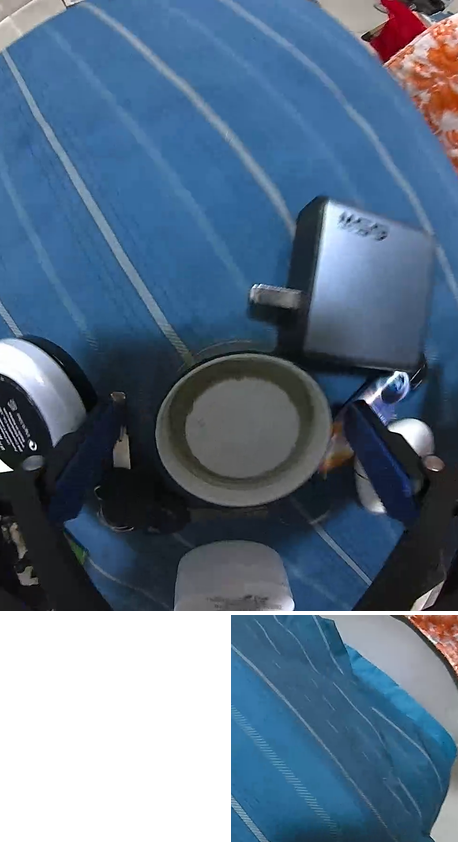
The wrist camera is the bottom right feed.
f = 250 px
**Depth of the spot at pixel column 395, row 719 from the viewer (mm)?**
approx. 413 mm

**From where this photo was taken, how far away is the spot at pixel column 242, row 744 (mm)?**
approx. 135 mm

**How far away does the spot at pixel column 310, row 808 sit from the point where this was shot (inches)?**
approx. 5.1 in

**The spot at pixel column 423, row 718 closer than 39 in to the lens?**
yes

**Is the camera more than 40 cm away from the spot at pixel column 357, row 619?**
yes

